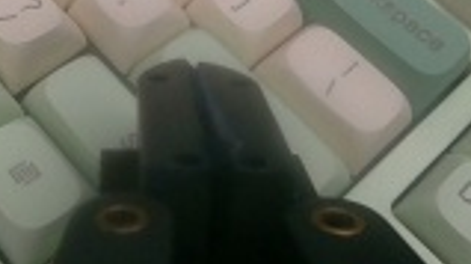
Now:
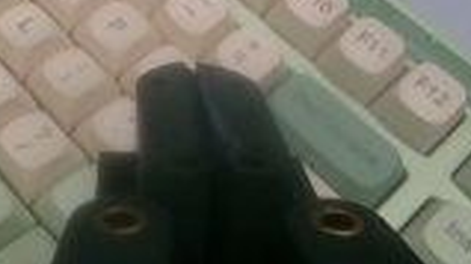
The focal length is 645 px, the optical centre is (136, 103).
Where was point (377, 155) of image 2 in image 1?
[442, 38]
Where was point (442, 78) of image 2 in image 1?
out of view
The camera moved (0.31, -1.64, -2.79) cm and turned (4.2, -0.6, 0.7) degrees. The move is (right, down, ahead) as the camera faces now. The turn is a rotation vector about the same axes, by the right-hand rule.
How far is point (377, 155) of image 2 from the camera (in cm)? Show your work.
Match in image 1: (442, 38)
Lens distortion: small
Corrected for the turn = (442, 38) rotated by (-4.2, 0.6, -0.7) degrees = (448, 82)
Disparity in y = 82 - 155 = -73 px
Pixels from centre = 82 - 103 = -21 px
Depth = (focal length * move down - pixels from centre * move ahead) / disparity = (645 * (-1.64) - (-21) * (-2.79)) / (-73) = (-1057.8 - 58.59) / (-73) = -1116.39 / (-73) = 15.3 cm
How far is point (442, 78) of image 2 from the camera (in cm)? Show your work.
Match in image 1: out of view, so can't triangulate
Estimated depth ~ 16.1 cm
